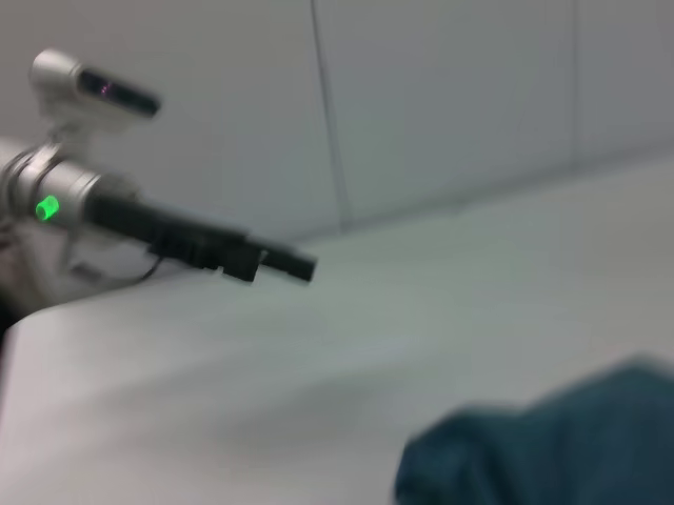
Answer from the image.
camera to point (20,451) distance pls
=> 0.514 m
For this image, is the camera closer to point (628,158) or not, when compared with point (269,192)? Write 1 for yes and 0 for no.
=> 0
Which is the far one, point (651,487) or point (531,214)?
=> point (531,214)
